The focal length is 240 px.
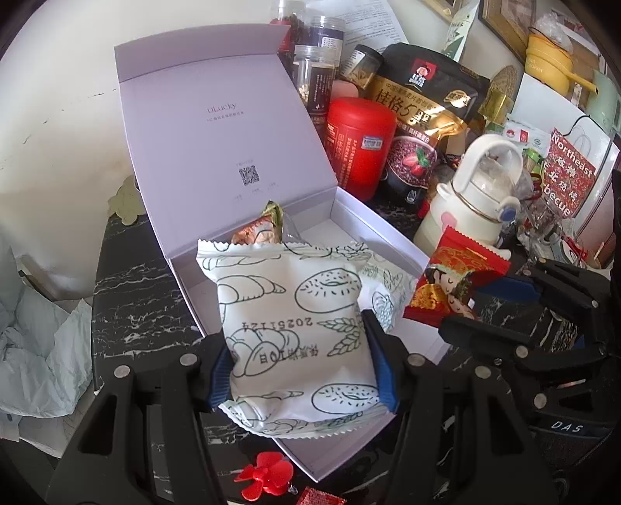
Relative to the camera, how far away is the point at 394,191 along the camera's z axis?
14.91 inches

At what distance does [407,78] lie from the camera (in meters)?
0.297

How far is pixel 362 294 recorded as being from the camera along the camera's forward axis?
215 mm

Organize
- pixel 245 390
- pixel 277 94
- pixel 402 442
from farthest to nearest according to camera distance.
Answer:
pixel 277 94 → pixel 245 390 → pixel 402 442

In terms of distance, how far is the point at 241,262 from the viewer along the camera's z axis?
3.97 inches

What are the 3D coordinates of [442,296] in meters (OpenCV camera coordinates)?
(0.074, 0.025, 0.110)

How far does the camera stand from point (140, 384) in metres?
0.061

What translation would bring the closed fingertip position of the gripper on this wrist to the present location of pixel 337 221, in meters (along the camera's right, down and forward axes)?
(0.048, -0.073, 0.195)

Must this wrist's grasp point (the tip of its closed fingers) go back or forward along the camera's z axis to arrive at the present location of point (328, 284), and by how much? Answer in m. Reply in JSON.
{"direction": "back", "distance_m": 0.037}

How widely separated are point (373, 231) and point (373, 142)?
12.1 centimetres

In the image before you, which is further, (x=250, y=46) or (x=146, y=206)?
(x=250, y=46)

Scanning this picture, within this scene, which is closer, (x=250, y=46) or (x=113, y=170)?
(x=250, y=46)

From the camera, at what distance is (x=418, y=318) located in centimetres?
11.4

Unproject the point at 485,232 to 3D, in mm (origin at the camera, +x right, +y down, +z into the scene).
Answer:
(196, -17, 201)

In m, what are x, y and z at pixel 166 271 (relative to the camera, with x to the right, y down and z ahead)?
(-0.166, 0.027, 0.256)

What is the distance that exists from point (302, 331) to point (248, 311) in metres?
0.021

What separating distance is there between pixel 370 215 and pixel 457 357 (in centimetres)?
20.4

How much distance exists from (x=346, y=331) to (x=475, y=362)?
256mm

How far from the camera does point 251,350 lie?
0.250 ft

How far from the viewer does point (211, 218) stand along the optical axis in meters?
0.220

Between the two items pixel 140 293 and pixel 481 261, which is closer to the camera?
pixel 481 261

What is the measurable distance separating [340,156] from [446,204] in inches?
6.28

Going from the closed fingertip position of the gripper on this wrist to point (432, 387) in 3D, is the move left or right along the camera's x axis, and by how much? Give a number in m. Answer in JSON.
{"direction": "right", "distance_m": 0.041}

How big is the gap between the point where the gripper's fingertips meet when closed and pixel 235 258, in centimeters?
5.1

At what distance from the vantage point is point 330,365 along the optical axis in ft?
0.246

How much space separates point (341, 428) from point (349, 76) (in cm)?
45.6

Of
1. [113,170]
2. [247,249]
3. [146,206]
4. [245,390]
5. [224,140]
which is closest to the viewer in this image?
[245,390]
